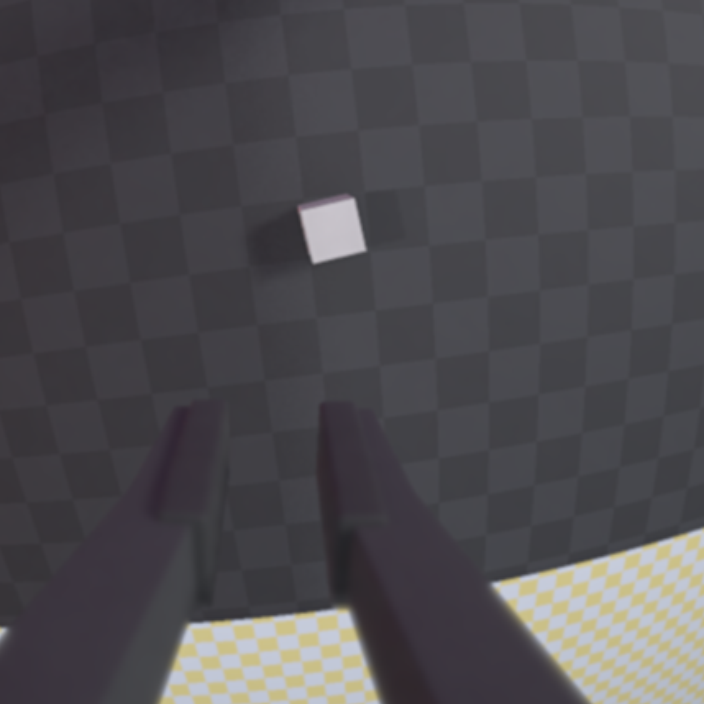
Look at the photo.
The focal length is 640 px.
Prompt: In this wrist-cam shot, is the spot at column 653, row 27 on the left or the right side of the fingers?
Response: The spot at column 653, row 27? right.

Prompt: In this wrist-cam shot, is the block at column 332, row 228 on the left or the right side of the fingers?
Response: The block at column 332, row 228? right.

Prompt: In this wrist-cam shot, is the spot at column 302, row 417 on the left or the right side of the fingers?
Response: The spot at column 302, row 417? right.

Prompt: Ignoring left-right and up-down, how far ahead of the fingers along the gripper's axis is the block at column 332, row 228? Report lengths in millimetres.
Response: Still 284 mm.

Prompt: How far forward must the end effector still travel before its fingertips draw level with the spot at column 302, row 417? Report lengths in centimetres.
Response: 31.5 cm forward.

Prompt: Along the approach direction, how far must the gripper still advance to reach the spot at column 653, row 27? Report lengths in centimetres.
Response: 32.3 cm forward.

